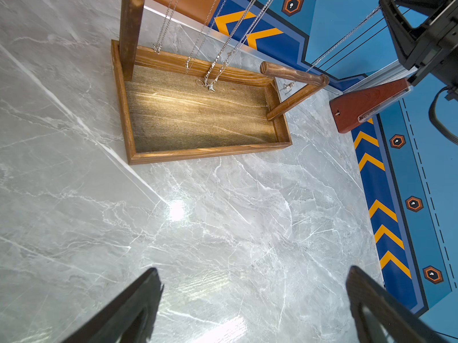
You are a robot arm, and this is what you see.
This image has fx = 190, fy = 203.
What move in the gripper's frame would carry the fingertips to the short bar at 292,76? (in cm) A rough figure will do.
5 to the right, 7 up, 24 forward
